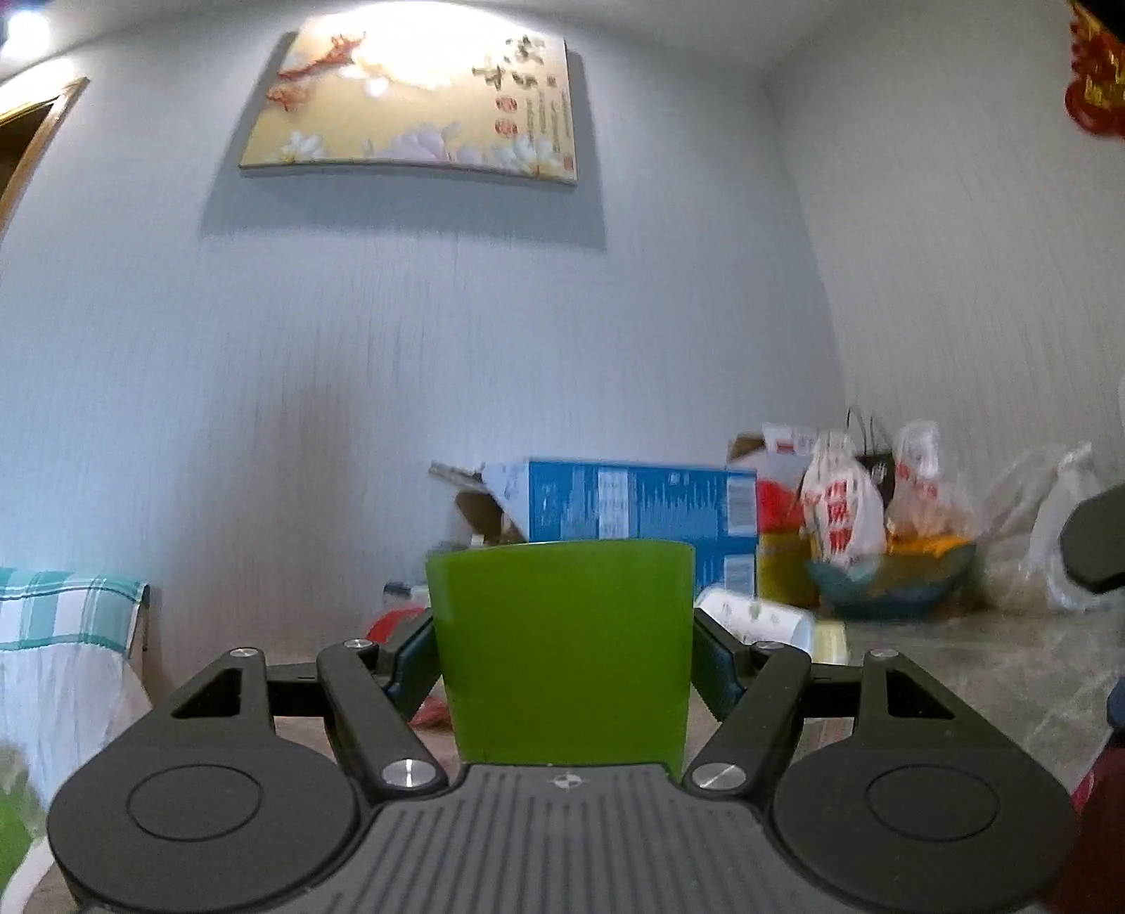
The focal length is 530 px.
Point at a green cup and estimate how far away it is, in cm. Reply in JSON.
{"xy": [564, 645], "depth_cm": 11.0}
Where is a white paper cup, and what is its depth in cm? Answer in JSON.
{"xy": [751, 620], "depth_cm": 33.2}
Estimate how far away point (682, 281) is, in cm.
98.4
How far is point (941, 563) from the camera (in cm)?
46.5
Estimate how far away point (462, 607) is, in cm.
11.6
